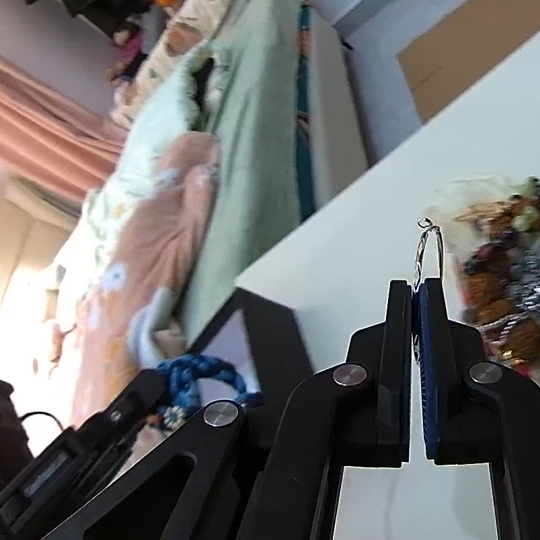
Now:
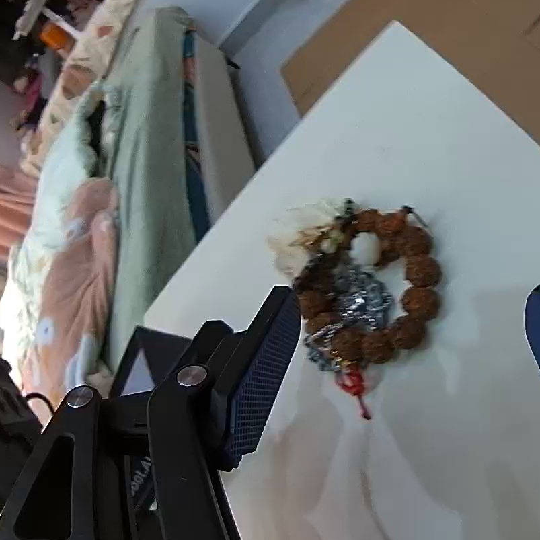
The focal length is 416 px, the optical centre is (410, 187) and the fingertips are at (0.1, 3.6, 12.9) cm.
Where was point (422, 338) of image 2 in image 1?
out of view
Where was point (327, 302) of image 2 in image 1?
[500, 289]
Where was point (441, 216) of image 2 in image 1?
out of view
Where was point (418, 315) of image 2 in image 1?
out of view
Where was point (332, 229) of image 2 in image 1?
[522, 206]
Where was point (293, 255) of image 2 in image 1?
[457, 232]
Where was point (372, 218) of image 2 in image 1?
out of view
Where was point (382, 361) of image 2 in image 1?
out of view
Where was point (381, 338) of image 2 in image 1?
out of view
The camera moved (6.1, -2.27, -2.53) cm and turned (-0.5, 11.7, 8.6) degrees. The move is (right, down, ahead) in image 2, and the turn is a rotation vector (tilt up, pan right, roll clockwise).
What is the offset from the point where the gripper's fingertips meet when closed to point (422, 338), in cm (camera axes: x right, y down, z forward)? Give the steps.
Same point in image 1: out of view, so can't triangulate
Depth ≈ 21.2 cm
Right of the camera ≈ 0.7 cm
Down from the camera ≈ 8.1 cm
Offset = (right, down, depth) − fingertips = (0.7, 8.1, 21.2) − (0.1, 3.6, 12.9) = (0.6, 4.5, 8.3) cm
Would the fingertips close on that exact spot? no
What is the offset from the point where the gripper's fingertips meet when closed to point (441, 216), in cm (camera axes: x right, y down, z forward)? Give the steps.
Same point in image 1: out of view, so can't triangulate
Depth ≈ 23.4 cm
Right of the camera = (x − centre x) × depth ÷ focal length = (441 − 410) × 23.4 ÷ 416 = 1.7 cm
Down from the camera = (y − centre y) × depth ÷ focal length = (216 − 187) × 23.4 ÷ 416 = 1.6 cm
Offset = (right, down, depth) − fingertips = (1.7, 1.6, 23.4) − (0.1, 3.6, 12.9) = (1.6, -2.0, 10.5) cm
Would the fingertips close on that exact spot? no
